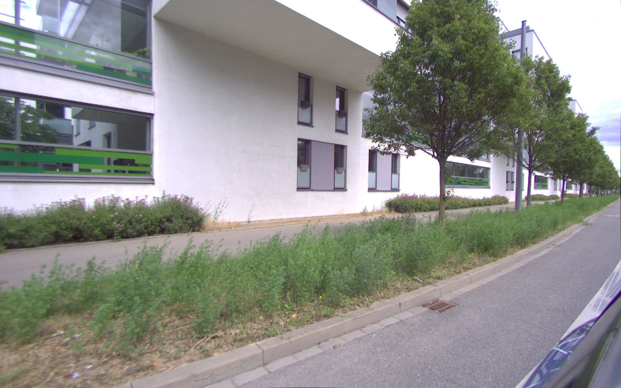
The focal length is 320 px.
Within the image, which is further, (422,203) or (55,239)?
(422,203)

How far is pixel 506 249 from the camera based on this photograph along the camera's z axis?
23.6ft

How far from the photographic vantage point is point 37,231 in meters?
6.91

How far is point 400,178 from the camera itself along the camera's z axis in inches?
812

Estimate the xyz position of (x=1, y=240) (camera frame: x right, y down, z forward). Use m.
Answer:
(-6.22, 0.99, 6.55)

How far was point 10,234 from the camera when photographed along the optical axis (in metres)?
6.54

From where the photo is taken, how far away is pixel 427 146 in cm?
920

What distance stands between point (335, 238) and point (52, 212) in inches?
256

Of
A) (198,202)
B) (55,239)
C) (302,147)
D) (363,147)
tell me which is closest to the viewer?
(55,239)

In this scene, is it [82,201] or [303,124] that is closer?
[82,201]

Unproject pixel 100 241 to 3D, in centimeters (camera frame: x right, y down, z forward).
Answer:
(-498, 119, 776)

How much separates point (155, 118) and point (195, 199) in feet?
9.17

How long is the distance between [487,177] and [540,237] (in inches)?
1054

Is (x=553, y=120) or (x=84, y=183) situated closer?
(x=84, y=183)

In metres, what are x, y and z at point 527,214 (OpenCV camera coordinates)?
(6.87, 0.74, 9.99)

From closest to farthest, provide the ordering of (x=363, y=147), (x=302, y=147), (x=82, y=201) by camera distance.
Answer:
1. (x=82, y=201)
2. (x=302, y=147)
3. (x=363, y=147)

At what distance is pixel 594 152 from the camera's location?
22.1 m

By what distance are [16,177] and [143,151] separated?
304 cm

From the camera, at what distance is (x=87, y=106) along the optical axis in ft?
29.1

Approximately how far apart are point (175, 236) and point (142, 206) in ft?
3.78

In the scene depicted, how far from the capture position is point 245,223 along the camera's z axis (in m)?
11.8

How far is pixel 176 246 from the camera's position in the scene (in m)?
7.61

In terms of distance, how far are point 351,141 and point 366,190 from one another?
9.56 feet
